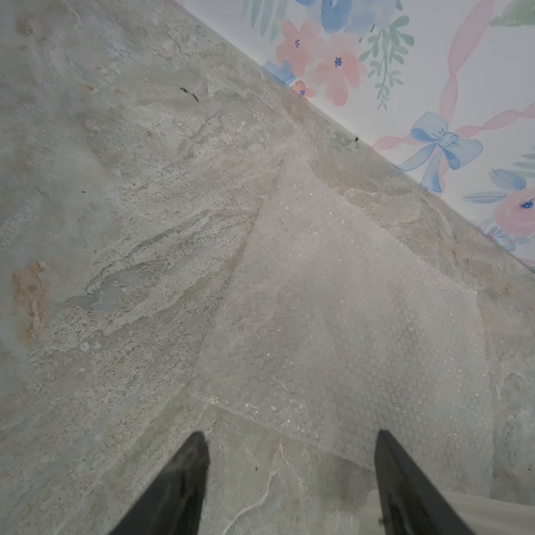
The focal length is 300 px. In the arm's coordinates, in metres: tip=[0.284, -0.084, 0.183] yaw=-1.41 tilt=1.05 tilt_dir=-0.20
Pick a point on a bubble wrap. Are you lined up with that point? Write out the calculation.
Bubble wrap: at (341, 350)
Going straight down, the gripper lands at: (173, 441)
Gap right in the image ≈ 0.168 m
Gap up in the image ≈ 0.084 m
Image right, in the arm's axes = (cos(yaw), sin(yaw)) = (cos(-1.41), sin(-1.41)) = (0.160, -0.987)
Image up, in the arm's axes = (-sin(yaw), cos(yaw)) = (0.987, 0.160)
Move = gap right * image right + gap up * image up = 0.168 * (0.160, -0.987) + 0.084 * (0.987, 0.160) = (0.110, -0.152) m
Goal = tip + move = (0.284, -0.084) + (0.110, -0.152) = (0.394, -0.236) m
Length of the move = sqrt(0.110^2 + (-0.152)^2) = 0.188 m
Lined up (within 0.02 m)? 0.188 >= 0.02, so no
